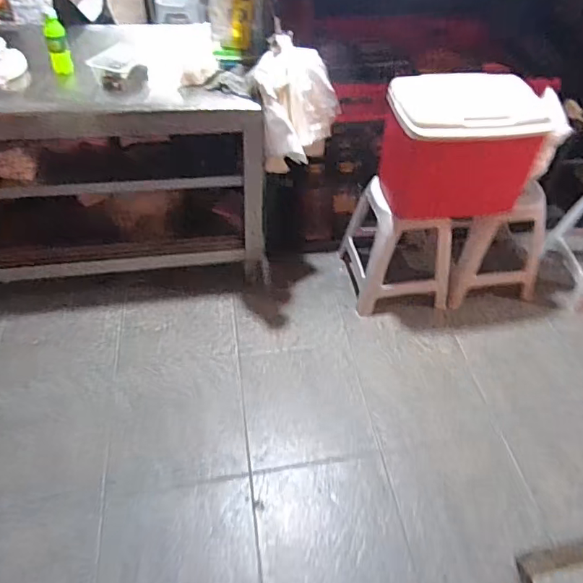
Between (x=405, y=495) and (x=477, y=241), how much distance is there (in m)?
0.930

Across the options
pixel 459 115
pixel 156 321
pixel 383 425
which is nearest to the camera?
pixel 459 115

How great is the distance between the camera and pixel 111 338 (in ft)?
6.300

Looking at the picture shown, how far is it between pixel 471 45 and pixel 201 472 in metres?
1.931

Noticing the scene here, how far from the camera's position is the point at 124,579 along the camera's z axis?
1.464m

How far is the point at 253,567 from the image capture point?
1.469 meters

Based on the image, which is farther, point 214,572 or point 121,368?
point 121,368

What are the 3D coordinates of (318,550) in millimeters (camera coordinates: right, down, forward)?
(80, 710, 1487)

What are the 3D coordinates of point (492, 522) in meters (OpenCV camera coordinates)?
(0.595, 0.674, 1.538)

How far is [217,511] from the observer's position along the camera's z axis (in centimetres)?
155.3

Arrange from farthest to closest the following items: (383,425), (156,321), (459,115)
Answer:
(156,321) → (383,425) → (459,115)

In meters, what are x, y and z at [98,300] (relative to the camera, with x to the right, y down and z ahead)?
(-0.763, 0.027, 2.076)

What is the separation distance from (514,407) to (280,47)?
1404 millimetres

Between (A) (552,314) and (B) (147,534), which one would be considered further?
(A) (552,314)

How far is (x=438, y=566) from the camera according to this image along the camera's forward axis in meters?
1.447

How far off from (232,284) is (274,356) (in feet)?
1.589

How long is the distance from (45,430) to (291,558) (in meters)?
0.873

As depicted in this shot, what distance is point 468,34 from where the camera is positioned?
197.6cm

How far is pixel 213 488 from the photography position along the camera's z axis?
159.2cm

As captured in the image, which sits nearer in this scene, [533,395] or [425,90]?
[425,90]

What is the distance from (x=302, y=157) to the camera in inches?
57.78

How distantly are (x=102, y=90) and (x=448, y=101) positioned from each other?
1039 millimetres

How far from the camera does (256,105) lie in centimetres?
141.3
